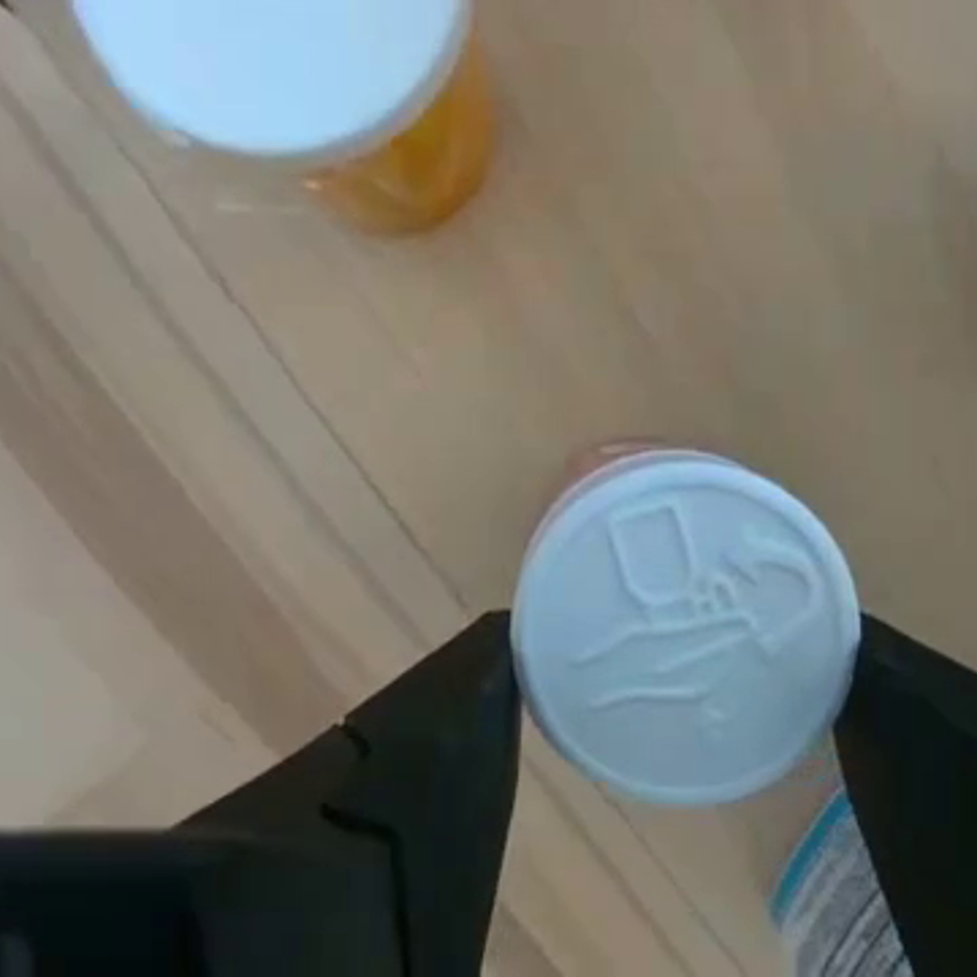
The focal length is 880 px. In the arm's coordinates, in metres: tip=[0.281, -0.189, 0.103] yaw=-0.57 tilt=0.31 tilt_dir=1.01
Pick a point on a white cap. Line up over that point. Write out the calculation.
White cap: at (685, 666)
Spot straight below the gripper: (684, 644)
Offset right in the image ≈ -0.002 m
Offset up in the image ≈ 0.001 m
Image right, in the arm's axes = (cos(yaw), sin(yaw)) = (cos(-0.57), sin(-0.57)) = (0.842, -0.540)
Image up, in the arm's axes = (-sin(yaw), cos(yaw)) = (0.540, 0.842)
Move = offset right × image right + offset up × image up = -0.002 × (0.842, -0.540) + 0.001 × (0.540, 0.842) = (-0.001, 0.002) m
New position = tip + move = (0.281, -0.189) + (-0.001, 0.002) = (0.280, -0.187) m
Length of the move = √((-0.001)² + 0.002²) = 0.002 m
Already lined up (within 0.02 m)? 0.002 < 0.02, so yes
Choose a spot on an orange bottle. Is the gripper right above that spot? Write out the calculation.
Orange bottle: at (313, 99)
Spot straight below the gripper: (684, 644)
Offset right in the image ≈ -0.045 m
Offset up in the image ≈ 0.064 m
Image right, in the arm's axes = (cos(yaw), sin(yaw)) = (cos(-0.57), sin(-0.57)) = (0.842, -0.540)
Image up, in the arm's axes = (-sin(yaw), cos(yaw)) = (0.540, 0.842)
Move = offset right × image right + offset up × image up = -0.045 × (0.842, -0.540) + 0.064 × (0.540, 0.842) = (-0.003, 0.078) m
New position = tip + move = (0.281, -0.189) + (-0.003, 0.078) = (0.278, -0.111) m
Length of the move = √((-0.003)² + 0.078²) = 0.078 m
Lined up (within 0.02 m)? 0.078 ≥ 0.02, so no
